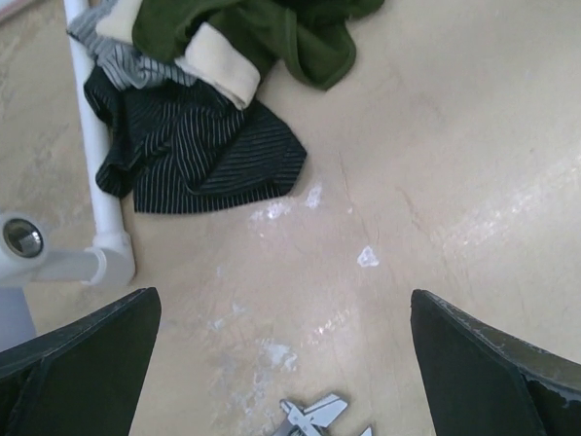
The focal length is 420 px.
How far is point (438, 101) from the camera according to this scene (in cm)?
34.2

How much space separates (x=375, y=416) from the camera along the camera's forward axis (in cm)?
31.8

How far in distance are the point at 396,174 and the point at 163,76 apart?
0.233 meters

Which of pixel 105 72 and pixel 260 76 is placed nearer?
pixel 260 76

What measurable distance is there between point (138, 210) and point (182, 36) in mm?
160

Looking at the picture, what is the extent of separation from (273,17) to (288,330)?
256 mm

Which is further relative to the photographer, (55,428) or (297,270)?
(297,270)

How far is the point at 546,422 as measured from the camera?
6.4 cm

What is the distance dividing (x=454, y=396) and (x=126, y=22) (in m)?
0.412

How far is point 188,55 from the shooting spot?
0.348m

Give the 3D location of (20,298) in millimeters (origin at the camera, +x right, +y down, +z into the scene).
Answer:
(-296, 88, 466)

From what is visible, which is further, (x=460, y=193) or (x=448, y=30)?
(x=448, y=30)

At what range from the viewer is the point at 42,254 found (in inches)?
10.88

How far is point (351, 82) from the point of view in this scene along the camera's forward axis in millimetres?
371

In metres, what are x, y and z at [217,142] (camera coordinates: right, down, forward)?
(-0.065, -0.067, 0.379)

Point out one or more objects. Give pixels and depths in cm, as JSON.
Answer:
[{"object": "black striped garment", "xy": [188, 147], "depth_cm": 37.7}, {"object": "olive-green garment", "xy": [275, 24], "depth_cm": 34.0}]

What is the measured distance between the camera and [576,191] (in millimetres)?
298

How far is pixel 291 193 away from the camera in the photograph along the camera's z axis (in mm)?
372
